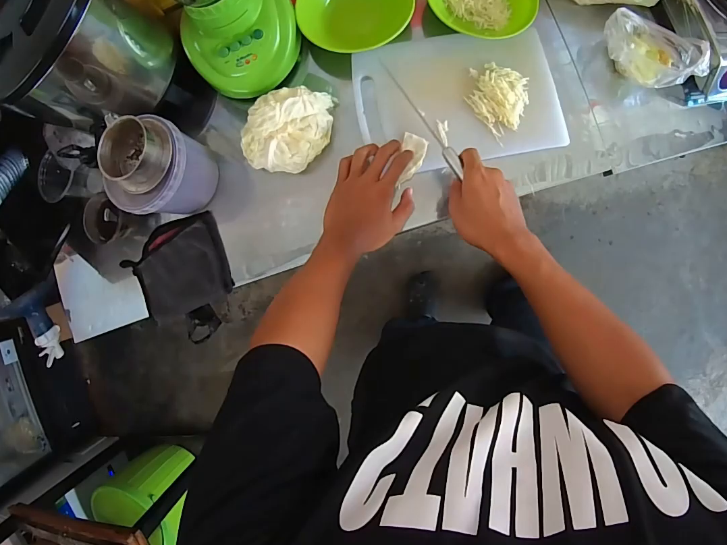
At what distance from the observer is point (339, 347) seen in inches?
53.35

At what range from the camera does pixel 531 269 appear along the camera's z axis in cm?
40.2

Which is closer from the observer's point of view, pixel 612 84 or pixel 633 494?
pixel 633 494

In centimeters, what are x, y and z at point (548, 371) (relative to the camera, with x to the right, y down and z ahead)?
(20.5, 11.5, 42.5)

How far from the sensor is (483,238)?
0.443 metres

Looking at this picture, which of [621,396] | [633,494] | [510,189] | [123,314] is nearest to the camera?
[633,494]

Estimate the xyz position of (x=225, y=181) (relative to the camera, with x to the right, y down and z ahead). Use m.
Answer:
(-0.225, -0.141, 0.629)

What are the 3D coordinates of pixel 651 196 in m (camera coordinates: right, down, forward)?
(1.058, -0.277, 1.245)

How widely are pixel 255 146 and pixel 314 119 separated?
0.290ft

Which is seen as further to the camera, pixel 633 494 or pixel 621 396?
pixel 621 396

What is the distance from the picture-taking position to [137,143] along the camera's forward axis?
0.448 metres

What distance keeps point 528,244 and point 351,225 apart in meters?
0.236

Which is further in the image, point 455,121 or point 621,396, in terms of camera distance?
point 455,121

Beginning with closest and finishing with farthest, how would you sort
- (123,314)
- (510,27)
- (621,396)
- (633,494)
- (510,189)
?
(633,494) → (621,396) → (510,189) → (510,27) → (123,314)

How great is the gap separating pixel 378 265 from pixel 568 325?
3.283 ft

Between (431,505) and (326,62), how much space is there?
61.6 cm

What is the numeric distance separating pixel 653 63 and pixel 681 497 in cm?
60.6

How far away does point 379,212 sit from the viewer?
548 mm

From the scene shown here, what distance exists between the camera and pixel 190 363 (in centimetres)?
149.8

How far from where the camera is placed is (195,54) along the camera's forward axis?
508mm

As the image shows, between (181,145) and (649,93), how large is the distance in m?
0.777

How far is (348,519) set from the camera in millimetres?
234

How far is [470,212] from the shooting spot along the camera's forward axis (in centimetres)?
45.2
